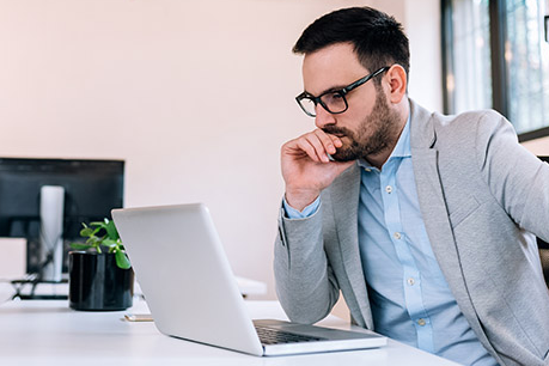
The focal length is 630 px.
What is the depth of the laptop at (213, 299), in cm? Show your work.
Endpoints: (112, 210), (385, 344)
Physical span ≈ 43.9 cm
Span in the image = √((385 - 112)² + (344 - 210)²) = 304 px
Depth = focal length · physical span / span in the image = 630 · 43.9 / 304 = 91.0 cm
